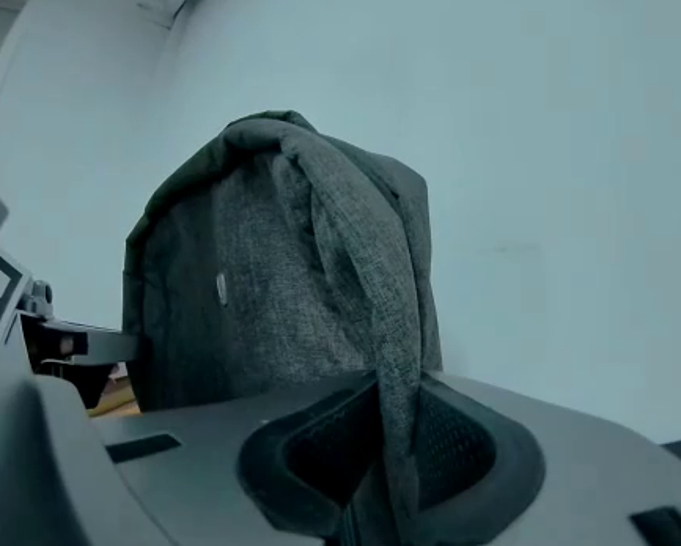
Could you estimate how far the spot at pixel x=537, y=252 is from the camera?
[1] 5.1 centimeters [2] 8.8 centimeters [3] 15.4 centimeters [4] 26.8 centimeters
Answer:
[4] 26.8 centimeters
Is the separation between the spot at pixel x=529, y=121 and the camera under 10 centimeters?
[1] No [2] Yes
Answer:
[1] No
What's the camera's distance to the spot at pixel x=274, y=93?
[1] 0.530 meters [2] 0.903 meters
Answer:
[1] 0.530 meters
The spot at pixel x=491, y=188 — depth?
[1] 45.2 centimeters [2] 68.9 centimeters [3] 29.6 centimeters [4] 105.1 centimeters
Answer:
[3] 29.6 centimeters
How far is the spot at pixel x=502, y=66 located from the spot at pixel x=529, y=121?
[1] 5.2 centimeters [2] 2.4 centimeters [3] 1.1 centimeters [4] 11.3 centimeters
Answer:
[4] 11.3 centimeters
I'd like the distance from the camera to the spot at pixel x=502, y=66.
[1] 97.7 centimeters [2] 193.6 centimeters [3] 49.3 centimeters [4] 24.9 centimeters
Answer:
[4] 24.9 centimeters
